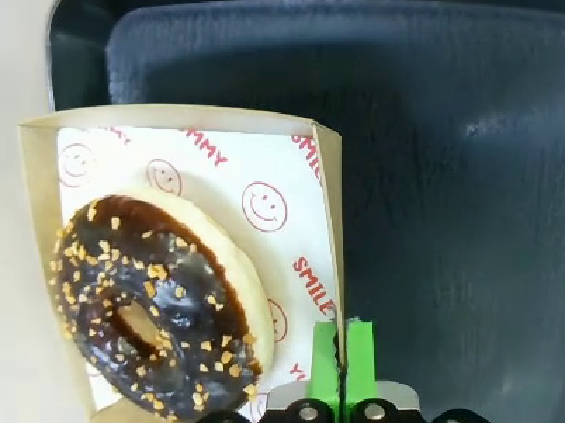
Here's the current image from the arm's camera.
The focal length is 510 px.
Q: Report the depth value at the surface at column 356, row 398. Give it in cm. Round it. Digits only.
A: 11
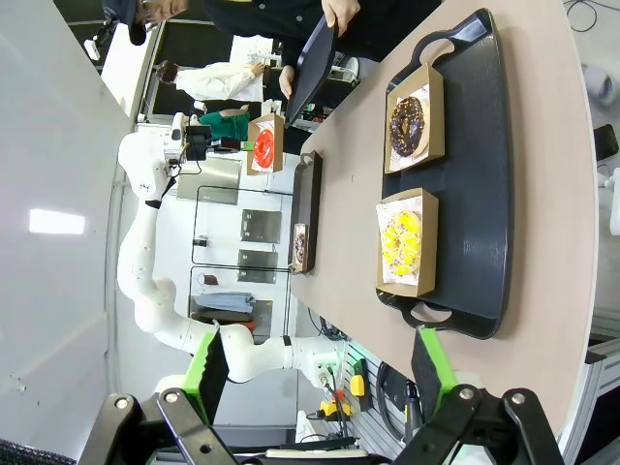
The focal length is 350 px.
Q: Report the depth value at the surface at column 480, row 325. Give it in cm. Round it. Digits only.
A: 34
